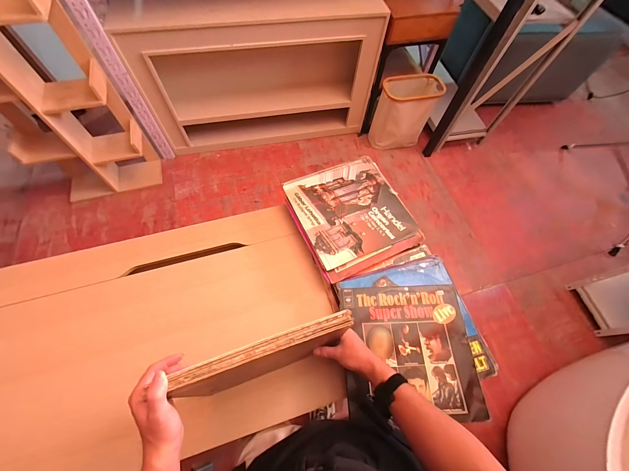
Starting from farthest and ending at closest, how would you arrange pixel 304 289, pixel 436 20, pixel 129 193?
pixel 129 193
pixel 436 20
pixel 304 289

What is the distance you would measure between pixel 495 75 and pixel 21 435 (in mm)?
2355

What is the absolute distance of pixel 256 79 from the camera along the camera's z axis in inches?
69.24

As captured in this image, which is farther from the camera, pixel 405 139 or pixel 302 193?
pixel 405 139

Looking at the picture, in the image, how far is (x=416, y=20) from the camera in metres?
1.398

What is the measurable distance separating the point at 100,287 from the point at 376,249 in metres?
0.786

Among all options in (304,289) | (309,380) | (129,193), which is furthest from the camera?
(129,193)

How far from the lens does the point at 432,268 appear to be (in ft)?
2.459

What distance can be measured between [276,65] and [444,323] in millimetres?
1769

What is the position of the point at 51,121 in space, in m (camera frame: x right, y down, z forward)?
(-1.281, -0.557, 1.302)

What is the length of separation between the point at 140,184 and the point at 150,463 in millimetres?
1874

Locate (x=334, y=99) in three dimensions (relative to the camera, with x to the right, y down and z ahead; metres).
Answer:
(0.139, -0.939, 1.848)

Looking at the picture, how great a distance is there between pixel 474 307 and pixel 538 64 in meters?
1.318

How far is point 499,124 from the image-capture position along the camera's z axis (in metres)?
1.784

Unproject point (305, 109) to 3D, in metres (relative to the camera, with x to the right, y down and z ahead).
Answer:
(-0.063, -0.900, 1.908)

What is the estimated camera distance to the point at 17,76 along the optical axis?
115.2 centimetres

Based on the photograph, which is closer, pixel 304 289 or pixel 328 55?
pixel 304 289

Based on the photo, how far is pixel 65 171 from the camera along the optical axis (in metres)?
1.835

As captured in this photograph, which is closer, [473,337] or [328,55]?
[473,337]

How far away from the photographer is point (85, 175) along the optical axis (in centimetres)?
182.0

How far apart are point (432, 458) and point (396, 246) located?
48.1cm

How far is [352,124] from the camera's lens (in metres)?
1.950

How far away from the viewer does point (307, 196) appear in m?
0.827
